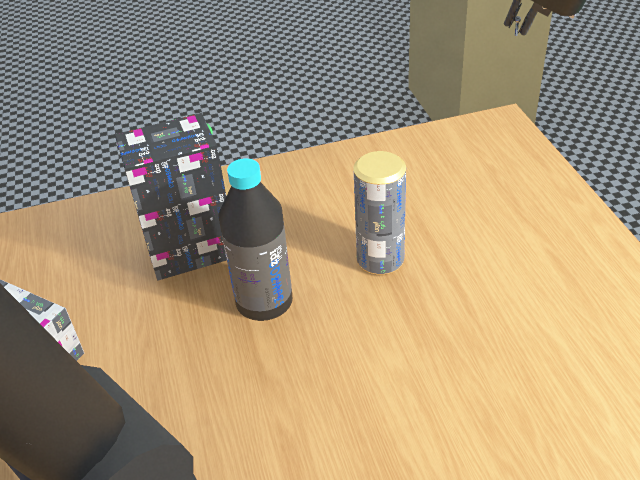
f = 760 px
Measured across, the bottle comes to 6 centimetres.
The real width of the can is roughly 5 centimetres.
The box located at x=176, y=192 is approximately 9 centimetres in width.
From the viewpoint of this photo, the bottle is 73 centimetres away.
From the look of it, the can is 77 centimetres from the camera.
At its longest, the box located at x=176, y=192 measures roughly 17 centimetres.
